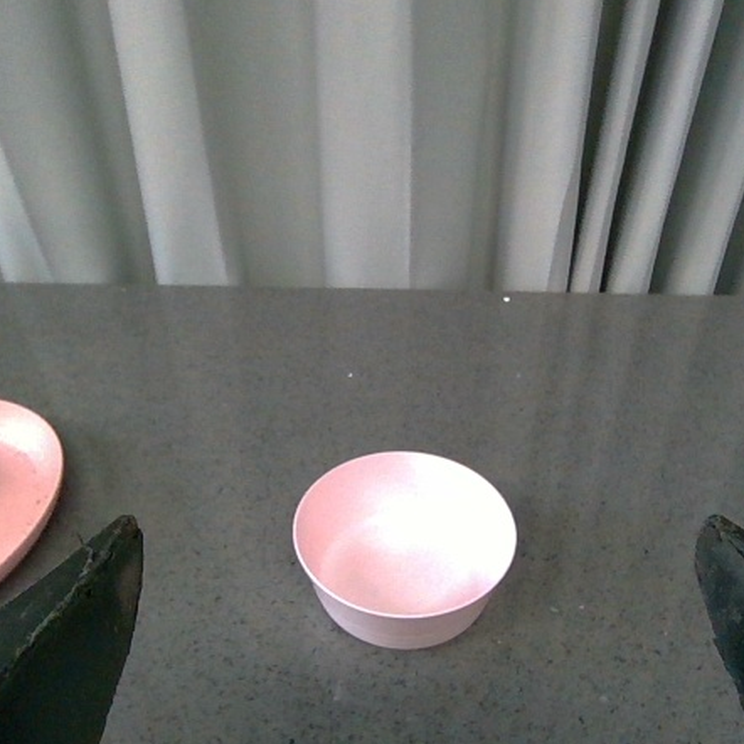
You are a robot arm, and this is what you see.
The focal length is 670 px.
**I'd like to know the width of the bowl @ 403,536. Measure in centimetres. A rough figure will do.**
12 cm

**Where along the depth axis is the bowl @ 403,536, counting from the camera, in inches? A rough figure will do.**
Estimated at 17 in.

